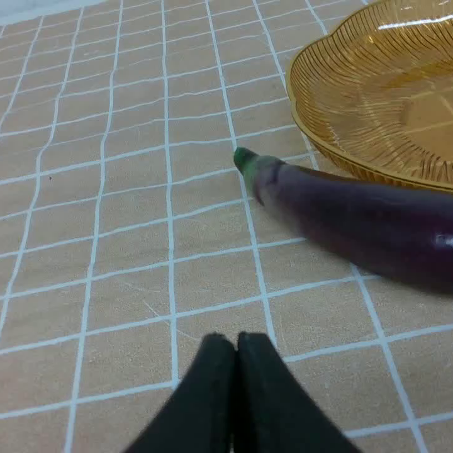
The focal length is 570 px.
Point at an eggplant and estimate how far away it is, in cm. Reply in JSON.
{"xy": [441, 241], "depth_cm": 23.7}
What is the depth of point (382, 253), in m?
0.256
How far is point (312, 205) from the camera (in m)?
0.283
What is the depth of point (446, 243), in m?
0.236
